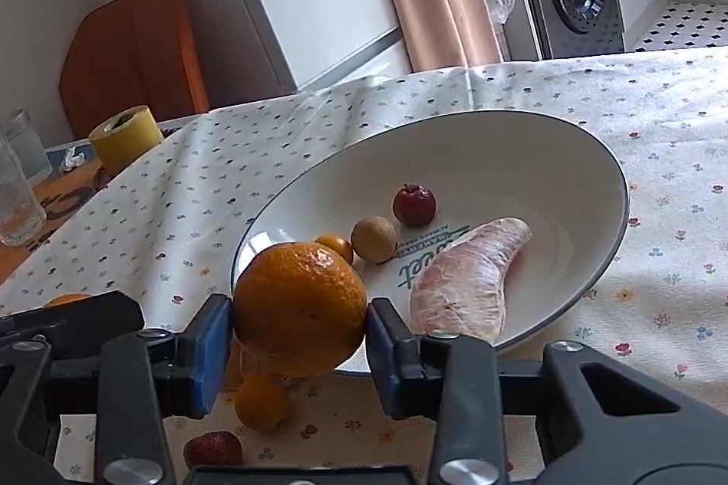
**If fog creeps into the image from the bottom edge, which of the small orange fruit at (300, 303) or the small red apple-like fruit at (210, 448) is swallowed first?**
the small red apple-like fruit

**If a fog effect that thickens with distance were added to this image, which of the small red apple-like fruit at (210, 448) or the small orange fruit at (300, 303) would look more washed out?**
the small red apple-like fruit

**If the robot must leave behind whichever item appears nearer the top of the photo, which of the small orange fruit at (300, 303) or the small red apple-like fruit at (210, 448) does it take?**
the small red apple-like fruit

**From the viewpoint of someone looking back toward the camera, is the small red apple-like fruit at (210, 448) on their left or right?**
right

